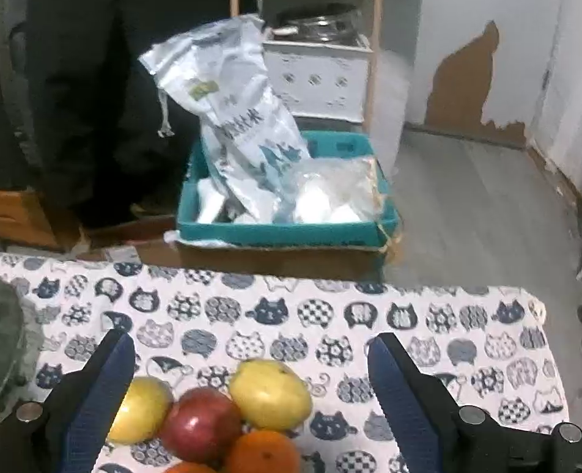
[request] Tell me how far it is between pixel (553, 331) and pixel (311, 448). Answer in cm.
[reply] 91.3 cm.
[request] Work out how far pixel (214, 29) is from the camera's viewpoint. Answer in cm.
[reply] 54.3 cm.
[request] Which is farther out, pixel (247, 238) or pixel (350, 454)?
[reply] Pixel (247, 238).
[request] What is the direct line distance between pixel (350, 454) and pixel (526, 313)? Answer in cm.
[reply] 28.6 cm.
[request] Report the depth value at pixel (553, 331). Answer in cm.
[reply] 86.7 cm.
